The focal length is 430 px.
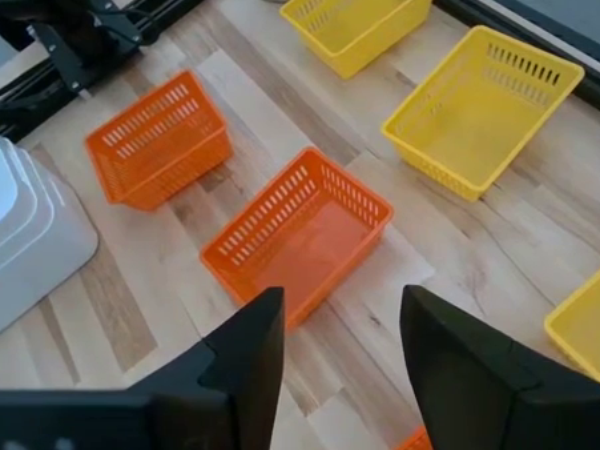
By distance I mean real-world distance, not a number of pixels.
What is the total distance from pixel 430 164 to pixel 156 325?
1.060 ft

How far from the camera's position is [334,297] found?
0.419 m

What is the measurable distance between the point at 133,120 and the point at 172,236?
0.160 m

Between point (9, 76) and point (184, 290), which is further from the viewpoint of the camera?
point (9, 76)

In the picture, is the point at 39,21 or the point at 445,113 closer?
the point at 445,113

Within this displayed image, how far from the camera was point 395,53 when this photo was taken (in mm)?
521

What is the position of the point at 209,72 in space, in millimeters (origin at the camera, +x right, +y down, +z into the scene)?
(-124, -208, 592)

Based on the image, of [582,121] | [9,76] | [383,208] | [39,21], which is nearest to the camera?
[383,208]

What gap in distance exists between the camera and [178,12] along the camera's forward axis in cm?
65.7

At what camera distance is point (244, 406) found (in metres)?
0.065

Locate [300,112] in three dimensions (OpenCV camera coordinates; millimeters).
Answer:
(0, -136, 522)

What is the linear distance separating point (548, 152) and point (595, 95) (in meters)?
0.073

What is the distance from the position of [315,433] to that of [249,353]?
13.55 inches

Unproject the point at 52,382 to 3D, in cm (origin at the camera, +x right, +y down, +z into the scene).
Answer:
(-26.8, 17.1, 46.2)

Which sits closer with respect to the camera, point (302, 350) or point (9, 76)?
point (302, 350)

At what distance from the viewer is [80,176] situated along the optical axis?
57.6cm

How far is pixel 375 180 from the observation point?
1.506 ft

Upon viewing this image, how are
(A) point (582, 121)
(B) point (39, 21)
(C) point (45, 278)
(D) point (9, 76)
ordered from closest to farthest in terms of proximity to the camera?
(A) point (582, 121), (C) point (45, 278), (B) point (39, 21), (D) point (9, 76)

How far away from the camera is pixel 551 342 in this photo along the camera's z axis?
1.165 feet

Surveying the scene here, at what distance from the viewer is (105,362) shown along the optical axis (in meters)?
0.454

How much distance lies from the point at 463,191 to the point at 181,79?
0.356 metres

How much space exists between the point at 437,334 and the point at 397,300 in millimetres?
333

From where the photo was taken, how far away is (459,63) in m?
0.442
